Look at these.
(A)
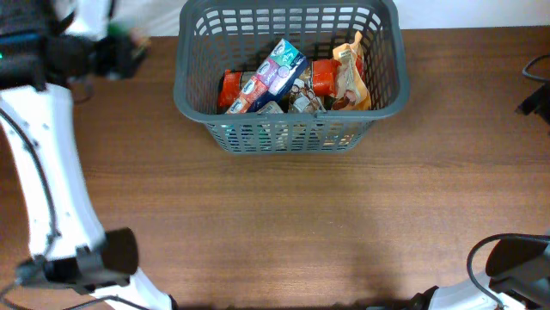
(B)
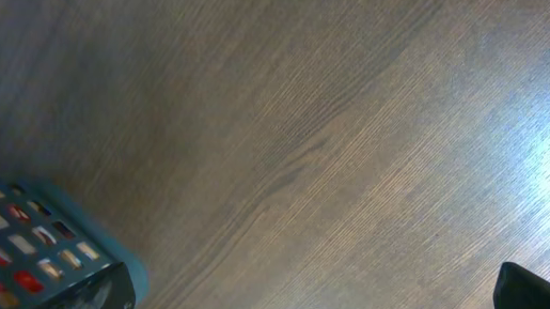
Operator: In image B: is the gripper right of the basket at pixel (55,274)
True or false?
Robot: true
